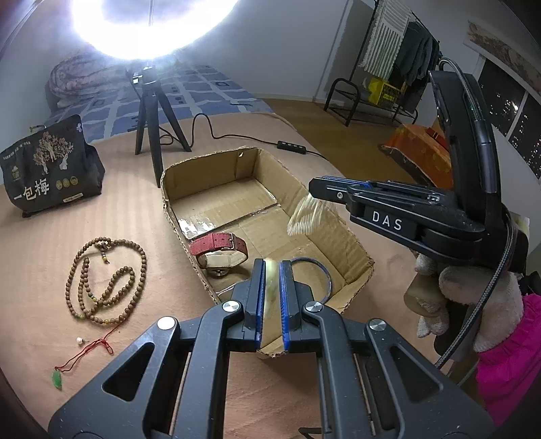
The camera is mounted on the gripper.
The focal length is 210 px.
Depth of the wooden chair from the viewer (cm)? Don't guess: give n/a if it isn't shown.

n/a

At which pixel can you see the red-strap watch, and how far away, in cm? Don't guess: give n/a if it isn't shown.

(220, 245), 19.8 cm

